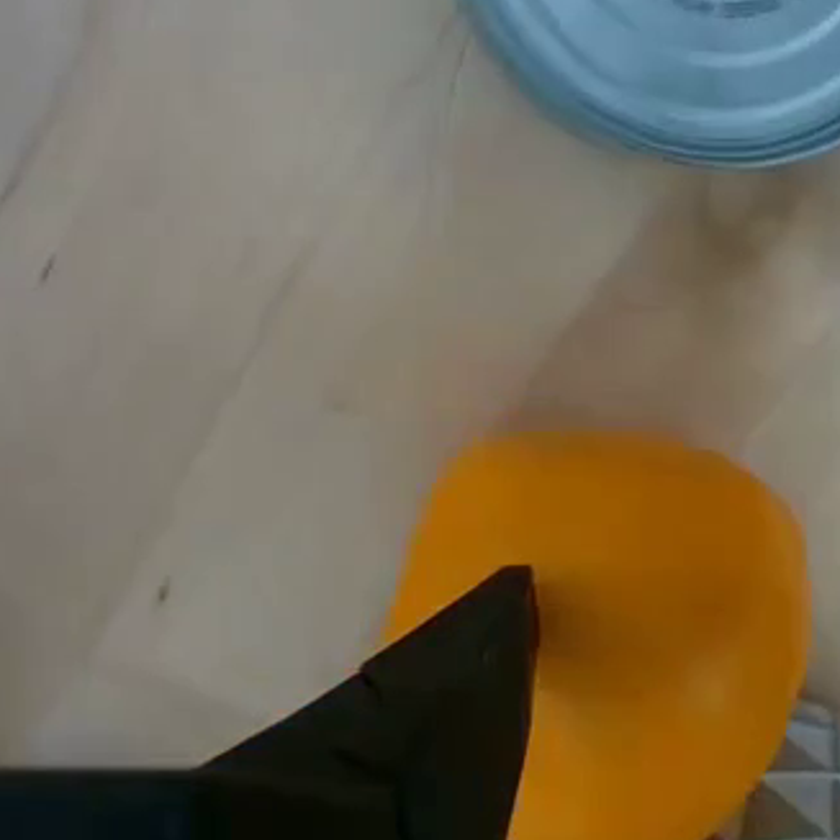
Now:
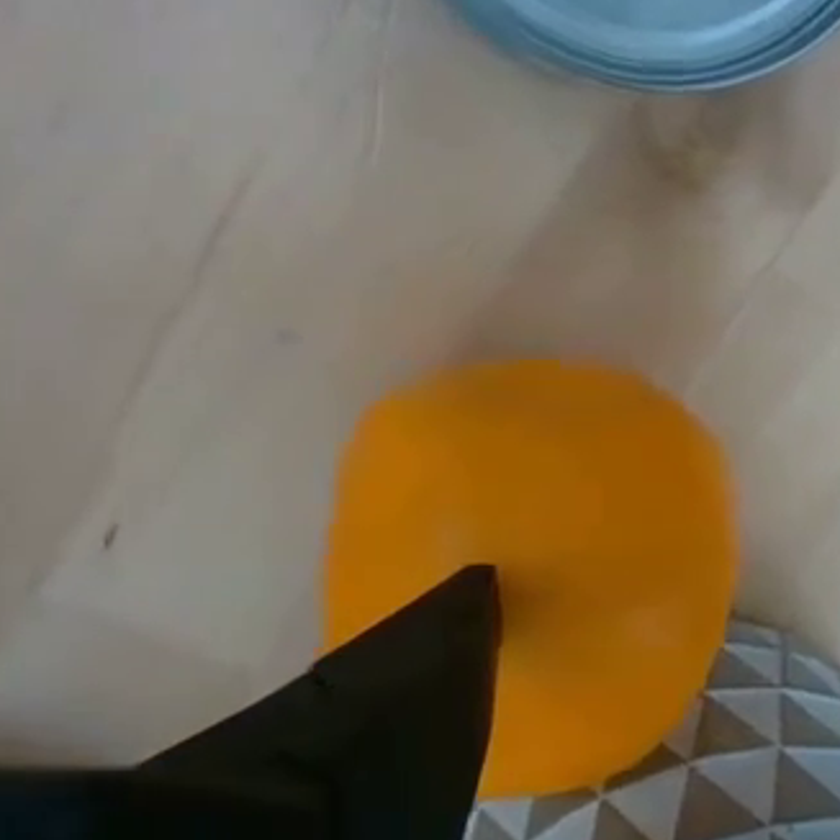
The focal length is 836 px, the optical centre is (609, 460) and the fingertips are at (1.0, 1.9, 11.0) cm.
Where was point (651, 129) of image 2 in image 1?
[708, 205]
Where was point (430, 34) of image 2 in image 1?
[497, 112]
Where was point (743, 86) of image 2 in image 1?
[804, 161]
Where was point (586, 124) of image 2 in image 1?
[644, 200]
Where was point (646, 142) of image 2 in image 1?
[703, 217]
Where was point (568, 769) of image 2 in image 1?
out of view
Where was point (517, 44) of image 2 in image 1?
[581, 123]
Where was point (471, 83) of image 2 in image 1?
[531, 160]
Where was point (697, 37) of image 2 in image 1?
[755, 115]
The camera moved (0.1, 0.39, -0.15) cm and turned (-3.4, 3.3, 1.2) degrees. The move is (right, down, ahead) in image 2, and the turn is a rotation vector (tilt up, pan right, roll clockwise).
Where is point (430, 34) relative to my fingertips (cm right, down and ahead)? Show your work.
In image 1: (497, 112)
Lens distortion: small
Corrected for the turn = (497, 112) rotated by (3.4, -3.3, -1.2) degrees = (436, 51)
Disparity in y = 51 − 34 = 17 px
Pixels from centre = 51 − 460 = -409 px
Depth = (focal length × move down − pixels from centre × move ahead) ÷ disparity = (836 × 0.39 − (-409) × (-0.15)) ÷ 17 = (326.04 − 61.35) ÷ 17 = 264.69 ÷ 17 = 15.6 cm
Right of the camera = (x − centre x) × depth ÷ focal length = (430 − 609) × 15.6 ÷ 836 = -3.3 cm
Down from the camera = (y − centre y) × depth ÷ focal length = (34 − 460) × 15.6 ÷ 836 = -7.9 cm
From the fingertips = (right, down, depth) − fingertips = (-3.3, -7.9, 15.6) − (1.0, 1.9, 11.0) = (-4.3, -9.8, 4.6) cm
Would closing now pinch that exact spot? no
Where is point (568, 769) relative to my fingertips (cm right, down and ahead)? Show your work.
In image 1: out of view, so can't triangulate
Depth by eye ≈ 11.8 cm
Right of the camera = (x − centre x) × depth ÷ focal length = (568 − 609) × 11.8 ÷ 836 = -0.6 cm
Down from the camera = (y − centre y) × depth ÷ focal length = (769 − 460) × 11.8 ÷ 836 = 4.4 cm
From the fingertips = (right, down, depth) − fingertips = (-0.6, 4.4, 11.8) − (1.0, 1.9, 11.0) = (-1.6, 2.5, 0.8) cm
Would closing now pinch that exact spot? no
